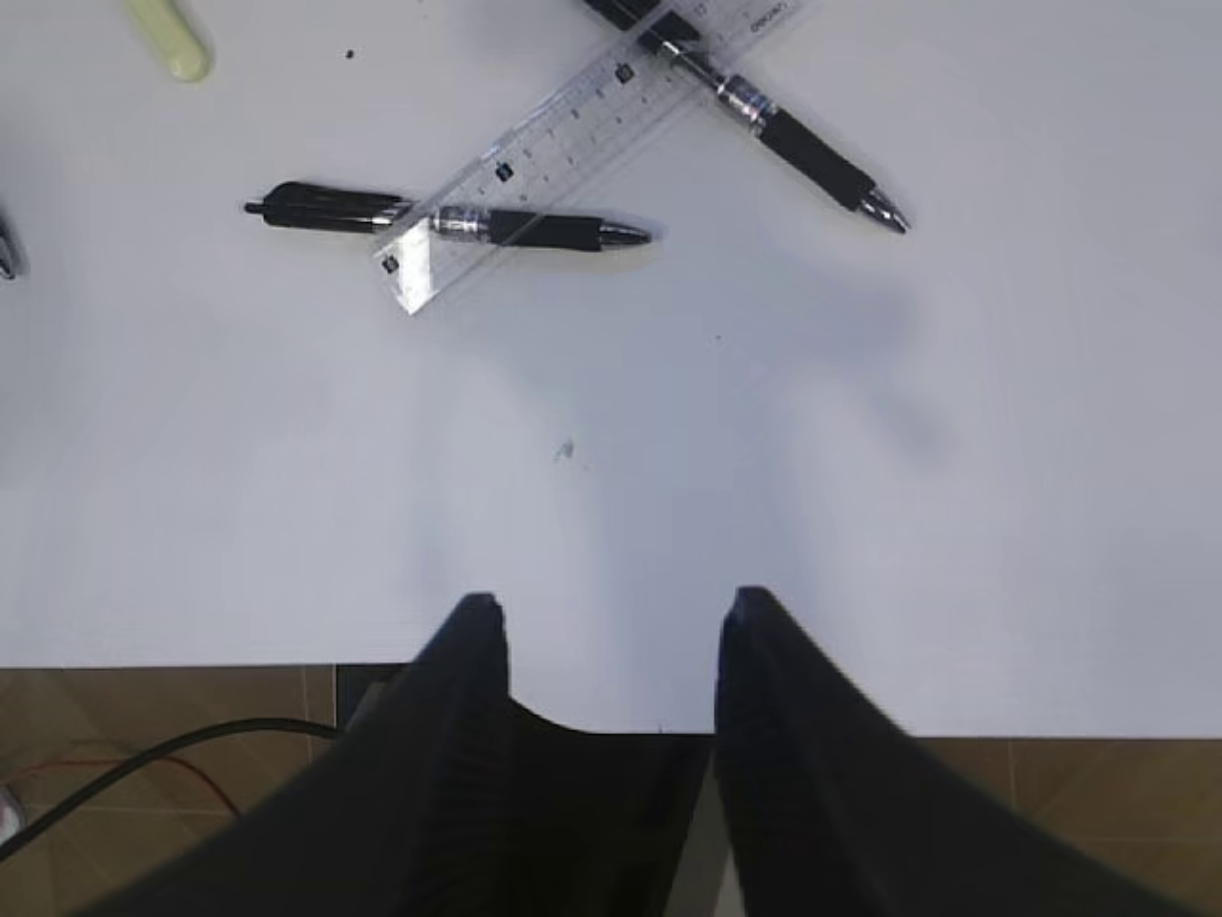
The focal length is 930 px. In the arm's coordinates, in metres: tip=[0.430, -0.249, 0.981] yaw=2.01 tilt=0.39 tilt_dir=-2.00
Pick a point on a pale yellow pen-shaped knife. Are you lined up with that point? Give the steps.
Pale yellow pen-shaped knife: pixel (188, 52)
Spot straight below the gripper: (745, 428)
Error right in the image: about -0.203 m
Error up in the image: about 0.130 m
Image right, in the arm's axes = (cos(yaw), sin(yaw)) = (cos(2.01), sin(2.01)) = (-0.425, 0.905)
Image up, in the arm's axes = (-sin(yaw), cos(yaw)) = (-0.905, -0.425)
Move = error right * image right + error up * image up = -0.203 * (-0.425, 0.905) + 0.130 * (-0.905, -0.425) = (-0.031, -0.239) m
New position = tip + move = (0.430, -0.249) + (-0.031, -0.239) = (0.399, -0.488) m
Length of the move = sqrt((-0.031)^2 + (-0.239)^2) = 0.241 m
Lined up (within 0.02 m)? 0.241 >= 0.02, so no
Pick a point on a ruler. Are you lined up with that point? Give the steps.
Ruler: pixel (583, 128)
Spot straight below the gripper: (745, 428)
Error right in the image: about -0.054 m
Error up in the image: about 0.096 m
Image right, in the arm's axes = (cos(yaw), sin(yaw)) = (cos(2.01), sin(2.01)) = (-0.425, 0.905)
Image up, in the arm's axes = (-sin(yaw), cos(yaw)) = (-0.905, -0.425)
Move = error right * image right + error up * image up = -0.054 * (-0.425, 0.905) + 0.096 * (-0.905, -0.425) = (-0.064, -0.090) m
New position = tip + move = (0.430, -0.249) + (-0.064, -0.090) = (0.366, -0.339) m
Length of the move = sqrt((-0.064)^2 + (-0.090)^2) = 0.110 m
Lined up (within 0.02 m)? 0.110 >= 0.02, so no
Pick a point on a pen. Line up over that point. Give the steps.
Pen: pixel (673, 39)
Spot straight below the gripper: (745, 428)
Error right in the image: about -0.025 m
Error up in the image: about 0.122 m
Image right, in the arm's axes = (cos(yaw), sin(yaw)) = (cos(2.01), sin(2.01)) = (-0.425, 0.905)
Image up, in the arm's axes = (-sin(yaw), cos(yaw)) = (-0.905, -0.425)
Move = error right * image right + error up * image up = -0.025 * (-0.425, 0.905) + 0.122 * (-0.905, -0.425) = (-0.100, -0.074) m
New position = tip + move = (0.430, -0.249) + (-0.100, -0.074) = (0.330, -0.323) m
Length of the move = sqrt((-0.100)^2 + (-0.074)^2) = 0.124 m
Lined up before moving (within 0.02 m)? 0.124 >= 0.02, so no
